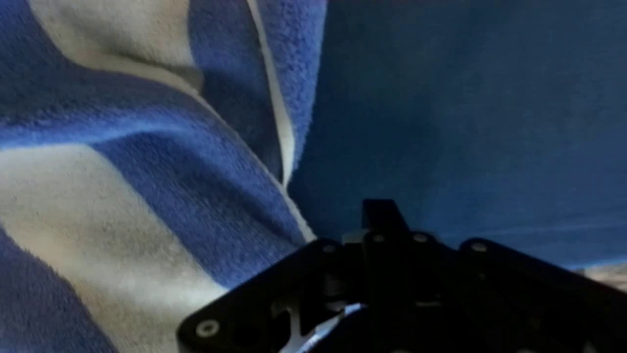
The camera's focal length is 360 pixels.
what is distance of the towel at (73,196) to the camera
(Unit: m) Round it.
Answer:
0.20 meters
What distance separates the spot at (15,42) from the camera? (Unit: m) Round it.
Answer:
0.16 meters
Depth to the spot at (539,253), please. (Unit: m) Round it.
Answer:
0.22 meters
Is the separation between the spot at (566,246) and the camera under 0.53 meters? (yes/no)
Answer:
yes
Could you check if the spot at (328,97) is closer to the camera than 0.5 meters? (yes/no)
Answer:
yes
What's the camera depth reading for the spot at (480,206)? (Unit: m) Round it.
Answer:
0.22 meters
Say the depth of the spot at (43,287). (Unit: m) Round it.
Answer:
0.21 meters
